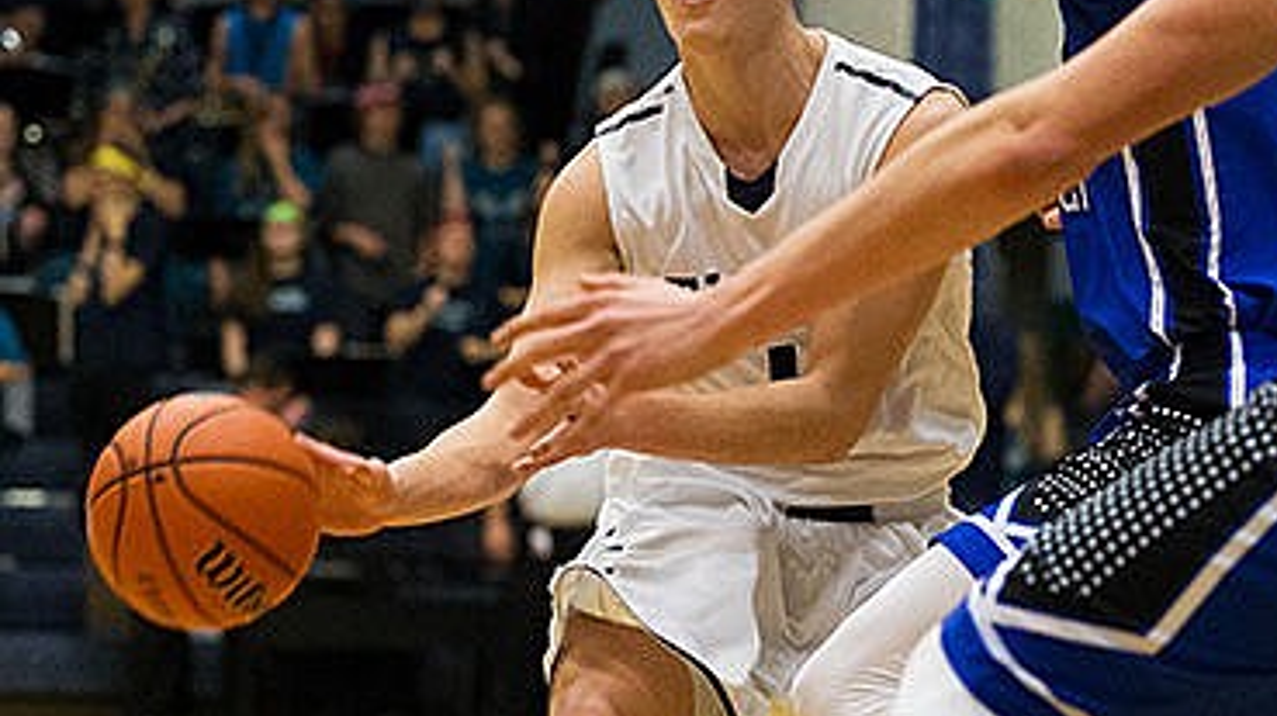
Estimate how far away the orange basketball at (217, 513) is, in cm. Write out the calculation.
Edges: (202, 393), (202, 635)
True size ≈ 26.0 cm
Apparent size = 635 - 393 = 242 px
Focal length ≈ 3970 px
Depth = focal length × true size / apparent size = 3970 × 26.0 / 242 = 426.5 cm
